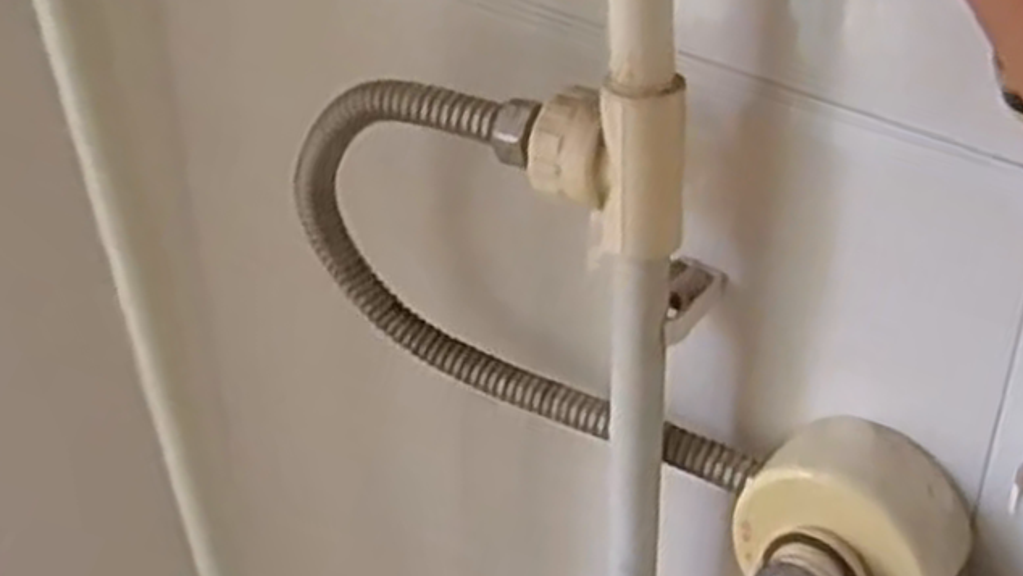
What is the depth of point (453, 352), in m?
0.450
